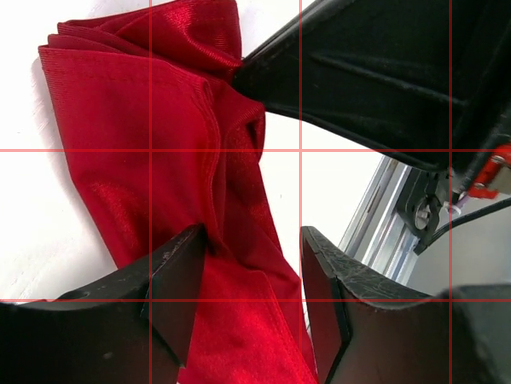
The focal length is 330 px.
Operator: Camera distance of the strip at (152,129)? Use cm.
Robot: 12.4 cm
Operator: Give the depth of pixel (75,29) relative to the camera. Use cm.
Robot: 12.3 cm
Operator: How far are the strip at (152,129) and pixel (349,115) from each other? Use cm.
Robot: 7.1 cm
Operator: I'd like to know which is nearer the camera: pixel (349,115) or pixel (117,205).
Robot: pixel (349,115)
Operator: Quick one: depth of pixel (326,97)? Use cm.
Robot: 11.3 cm
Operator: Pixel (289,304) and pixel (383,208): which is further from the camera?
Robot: pixel (383,208)
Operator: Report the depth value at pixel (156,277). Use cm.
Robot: 8.7 cm
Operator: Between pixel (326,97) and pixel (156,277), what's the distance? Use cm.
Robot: 7.8 cm
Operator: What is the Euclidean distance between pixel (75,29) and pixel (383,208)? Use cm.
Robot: 26.1 cm
